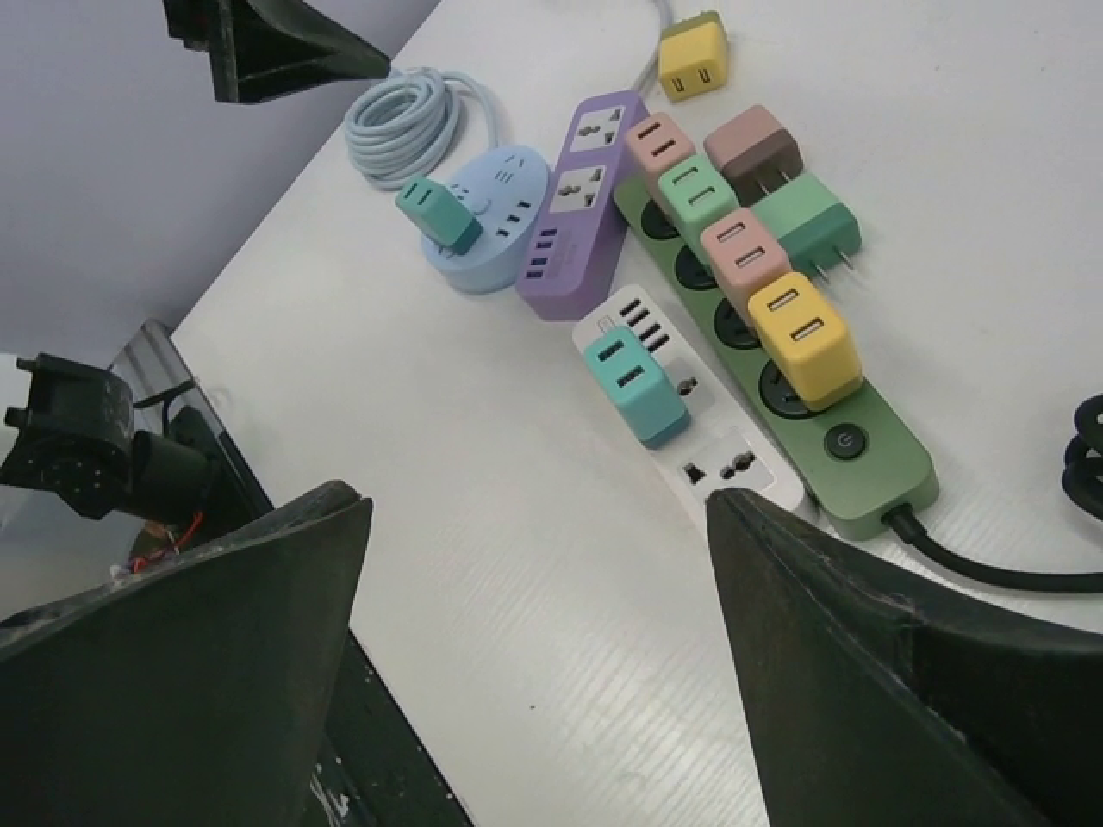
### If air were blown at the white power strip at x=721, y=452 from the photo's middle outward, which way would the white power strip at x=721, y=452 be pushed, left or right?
Right

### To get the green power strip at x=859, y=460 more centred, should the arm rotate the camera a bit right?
Yes

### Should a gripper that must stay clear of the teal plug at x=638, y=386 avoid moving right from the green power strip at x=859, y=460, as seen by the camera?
No

